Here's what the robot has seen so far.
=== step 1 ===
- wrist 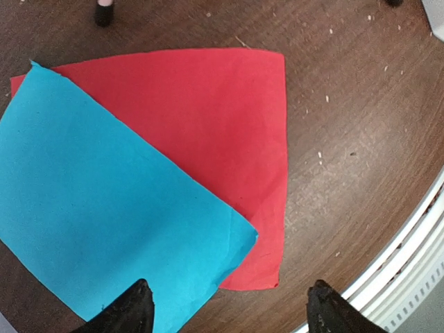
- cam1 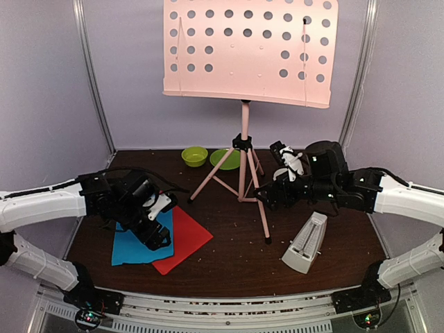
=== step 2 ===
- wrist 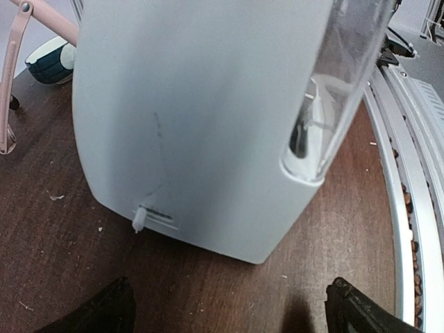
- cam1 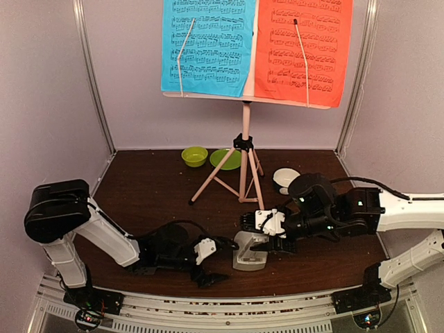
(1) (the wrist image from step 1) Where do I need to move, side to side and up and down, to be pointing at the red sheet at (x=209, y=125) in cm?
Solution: left by 1.8; up by 4.6
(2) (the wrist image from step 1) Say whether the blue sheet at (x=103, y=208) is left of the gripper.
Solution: yes
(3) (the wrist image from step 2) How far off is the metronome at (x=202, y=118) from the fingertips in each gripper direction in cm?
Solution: left by 0.7; up by 7.6; back by 0.6
